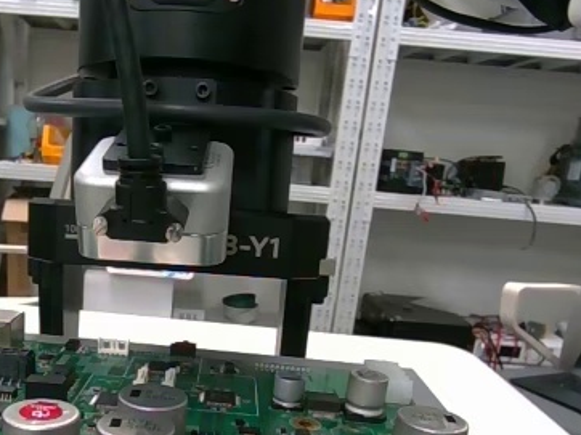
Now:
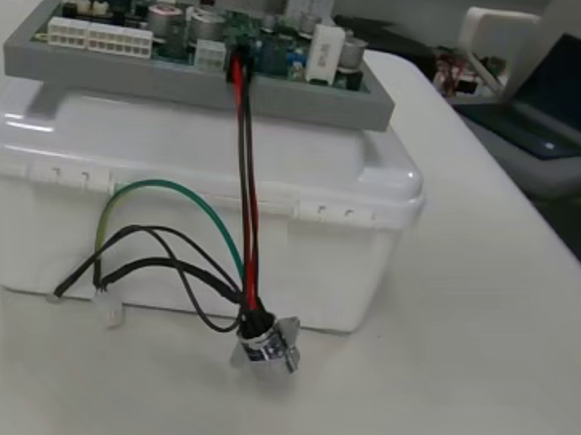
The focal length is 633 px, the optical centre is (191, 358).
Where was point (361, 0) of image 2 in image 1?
[387, 279]
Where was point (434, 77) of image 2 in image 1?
[475, 347]
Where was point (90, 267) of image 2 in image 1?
out of view
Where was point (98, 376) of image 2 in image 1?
out of view
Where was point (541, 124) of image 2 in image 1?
out of view
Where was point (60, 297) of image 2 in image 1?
out of view
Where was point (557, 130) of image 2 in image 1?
out of view
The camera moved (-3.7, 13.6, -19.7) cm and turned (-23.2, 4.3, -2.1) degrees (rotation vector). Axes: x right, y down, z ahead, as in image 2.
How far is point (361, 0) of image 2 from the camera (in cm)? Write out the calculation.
Match in image 1: (387, 279)
Lens distortion: small
Without the rotation = (387, 279) rotated by (23.2, -4.3, 2.1) degrees = (368, 1)
Parallax in x = 368 - 361 = 7 px, too small to triangulate
Depth by eye ≈ 277.4 cm
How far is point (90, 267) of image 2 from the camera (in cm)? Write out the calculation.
Match in image 1: out of view, so can't triangulate
Depth by eye ≈ 39.1 cm
